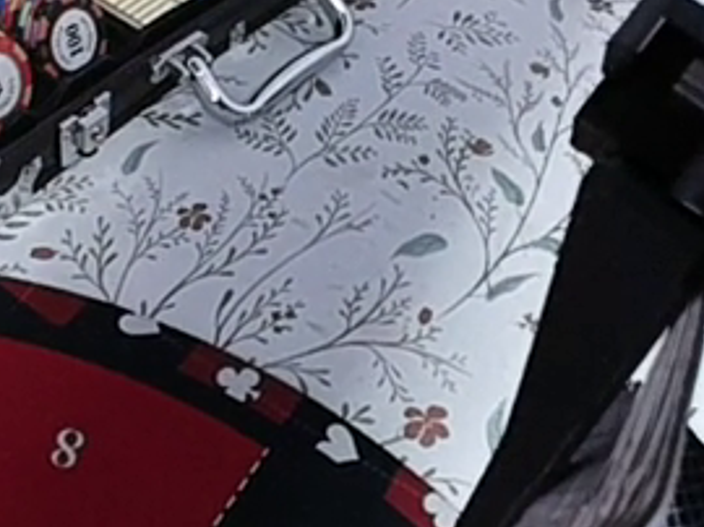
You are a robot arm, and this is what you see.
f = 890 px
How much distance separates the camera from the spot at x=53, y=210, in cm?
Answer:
33.9 cm
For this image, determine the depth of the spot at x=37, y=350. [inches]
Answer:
11.8 in
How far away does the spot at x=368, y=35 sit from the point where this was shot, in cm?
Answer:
45.1 cm
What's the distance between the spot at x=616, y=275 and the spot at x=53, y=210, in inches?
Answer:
10.5 in
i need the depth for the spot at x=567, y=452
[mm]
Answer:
130 mm
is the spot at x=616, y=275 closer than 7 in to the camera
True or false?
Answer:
true
